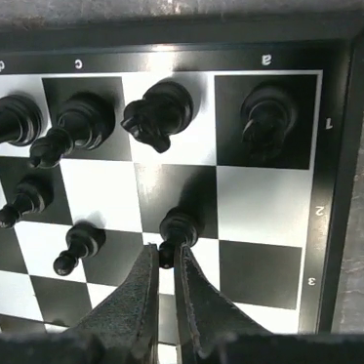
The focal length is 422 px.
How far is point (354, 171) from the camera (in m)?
0.14
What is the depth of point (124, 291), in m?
0.10
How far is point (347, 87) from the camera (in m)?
0.12
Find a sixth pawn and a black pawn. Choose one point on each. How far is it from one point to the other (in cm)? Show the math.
Sixth pawn: pixel (78, 243), depth ≈ 17.4 cm
Black pawn: pixel (178, 226), depth ≈ 16.0 cm
Offset in the image plane ≈ 4.2 cm
Depth offset = 17.4 - 16.0 = 1.4 cm
Straight-line distance = sqrt(offset in the image plane^2 + depth offset^2) = sqrt(4.2^2 + 1.4^2) = 4.4 cm
